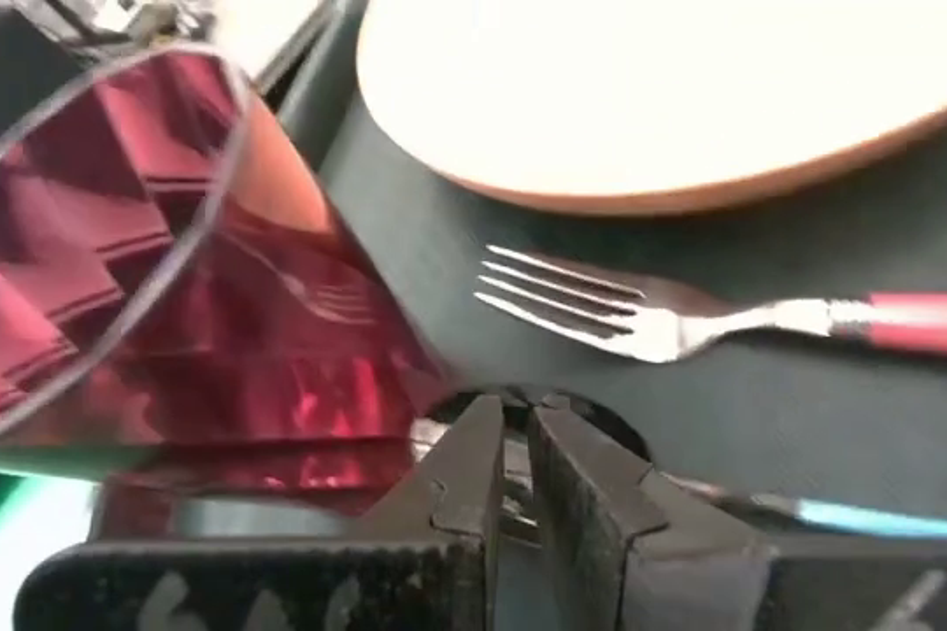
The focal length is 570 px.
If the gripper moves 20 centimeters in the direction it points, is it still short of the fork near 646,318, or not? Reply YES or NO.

NO

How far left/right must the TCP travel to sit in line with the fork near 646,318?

Just about 5.0 centimeters to the right.

